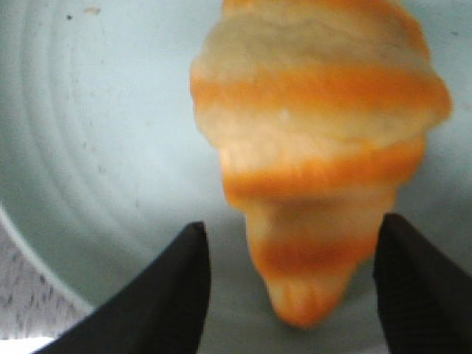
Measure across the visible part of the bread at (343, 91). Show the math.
Actual size ~ 7.2 cm
Edges: (214, 147), (429, 55)
Apparent size = sqrt((429 - 214)**2 + (147 - 55)**2) = 234 px
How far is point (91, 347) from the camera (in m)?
0.066
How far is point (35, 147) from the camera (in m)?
0.155
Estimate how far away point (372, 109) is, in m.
0.130
